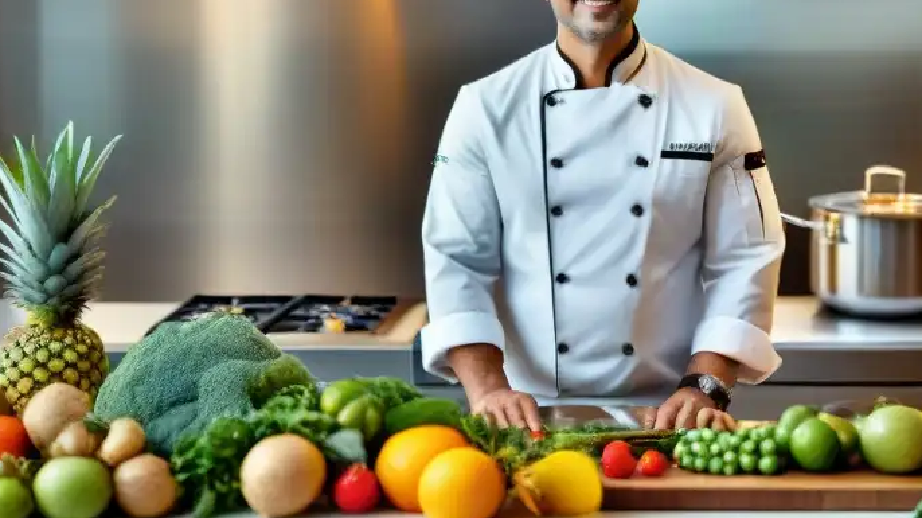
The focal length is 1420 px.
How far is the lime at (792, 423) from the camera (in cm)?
145.6
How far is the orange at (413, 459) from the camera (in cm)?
134.5
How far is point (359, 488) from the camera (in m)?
1.339
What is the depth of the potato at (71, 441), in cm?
131.2
